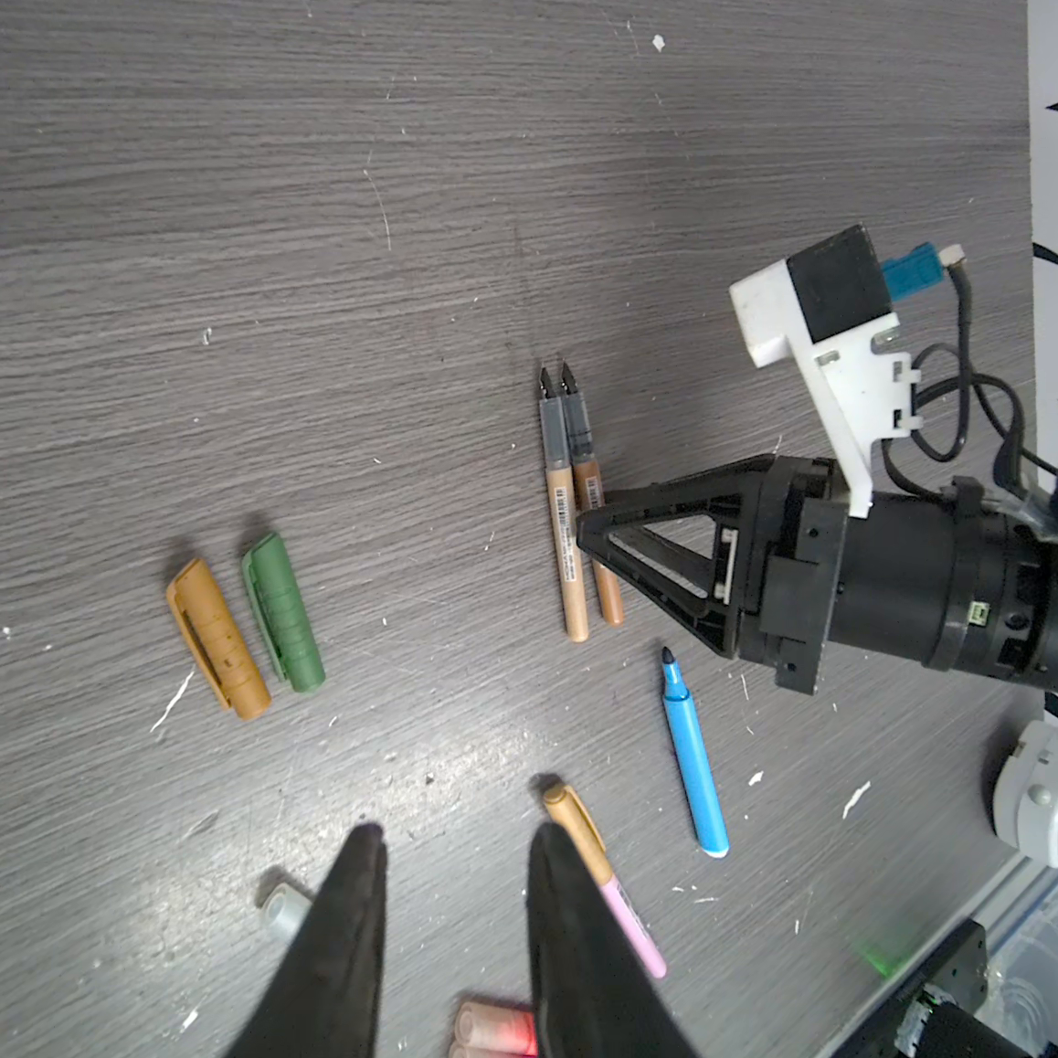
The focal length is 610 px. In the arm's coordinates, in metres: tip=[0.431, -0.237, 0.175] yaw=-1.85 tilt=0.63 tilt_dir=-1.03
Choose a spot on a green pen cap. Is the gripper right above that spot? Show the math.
Green pen cap: at (282, 614)
Where the gripper would land: (264, 651)
Gap right in the picture ~ 0.006 m
Gap up in the picture ~ 0.013 m
Picture right, in the arm's axes = (cos(yaw), sin(yaw)) = (cos(-1.85), sin(-1.85)) = (-0.276, -0.961)
Picture up, in the arm's axes = (-sin(yaw), cos(yaw)) = (0.961, -0.276)
Move = gap right * picture right + gap up * picture up = 0.006 * (-0.276, -0.961) + 0.013 * (0.961, -0.276) = (0.011, -0.009) m
Target = tip + move = (0.431, -0.237) + (0.011, -0.009) = (0.442, -0.246) m
Distance to move = sqrt(0.011**2 + (-0.009)**2) = 0.014 m
Lined up (within 0.02 m)? 0.014 < 0.02, so yes
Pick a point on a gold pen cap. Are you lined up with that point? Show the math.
Gold pen cap: at (218, 641)
Where the gripper would land: (264, 651)
Gap right in the picture ~ -0.016 m
Gap up in the picture ~ 0.006 m
Picture right, in the arm's axes = (cos(yaw), sin(yaw)) = (cos(-1.85), sin(-1.85)) = (-0.276, -0.961)
Picture up, in the arm's axes = (-sin(yaw), cos(yaw)) = (0.961, -0.276)
Move = gap right * picture right + gap up * picture up = -0.016 * (-0.276, -0.961) + 0.006 * (0.961, -0.276) = (0.010, 0.014) m
Target = tip + move = (0.431, -0.237) + (0.010, 0.014) = (0.441, -0.223) m
Distance to move = sqrt(0.010**2 + 0.014**2) = 0.017 m
Lined up (within 0.02 m)? 0.017 < 0.02, so yes
